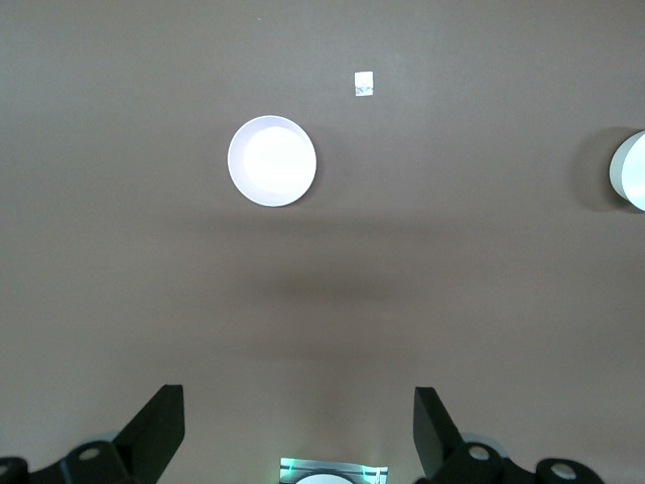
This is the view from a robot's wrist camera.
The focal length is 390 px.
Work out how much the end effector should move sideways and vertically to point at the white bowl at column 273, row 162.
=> About 66 millimeters to the left and 147 millimeters up.
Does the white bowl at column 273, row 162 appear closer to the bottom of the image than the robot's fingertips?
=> No.
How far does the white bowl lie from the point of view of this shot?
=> 567 millimeters or so.
